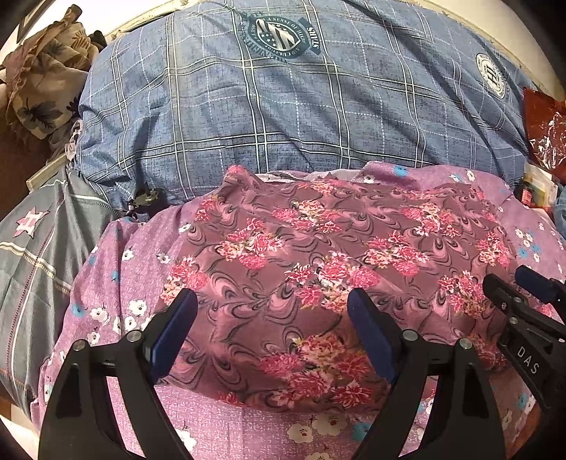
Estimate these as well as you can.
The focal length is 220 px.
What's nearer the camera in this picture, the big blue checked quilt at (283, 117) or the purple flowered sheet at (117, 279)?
Looks like the purple flowered sheet.
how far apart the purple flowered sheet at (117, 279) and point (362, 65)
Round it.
My estimate is 50 centimetres.
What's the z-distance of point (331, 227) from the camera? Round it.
22 centimetres or so.
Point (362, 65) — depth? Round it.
I'd say 27 centimetres.
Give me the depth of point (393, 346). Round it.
Roughly 6 centimetres.
